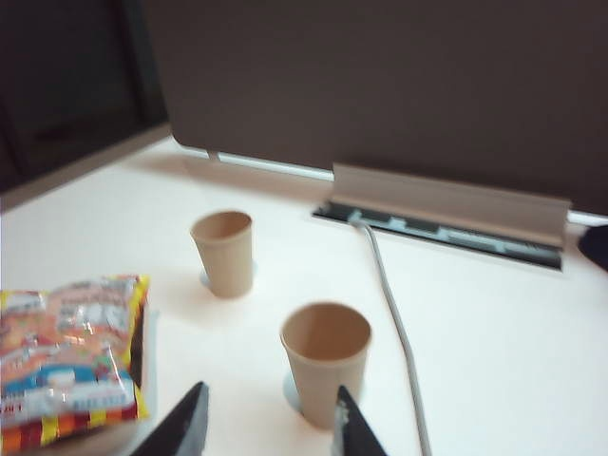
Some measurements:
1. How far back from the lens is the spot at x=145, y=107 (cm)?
354.9 centimetres
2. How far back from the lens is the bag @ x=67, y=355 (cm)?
34.2 centimetres
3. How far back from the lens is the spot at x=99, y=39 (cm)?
312.4 centimetres
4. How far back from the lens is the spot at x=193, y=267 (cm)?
61.0 centimetres
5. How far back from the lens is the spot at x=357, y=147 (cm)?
76.3 centimetres
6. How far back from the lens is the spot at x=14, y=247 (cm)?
68.4 centimetres
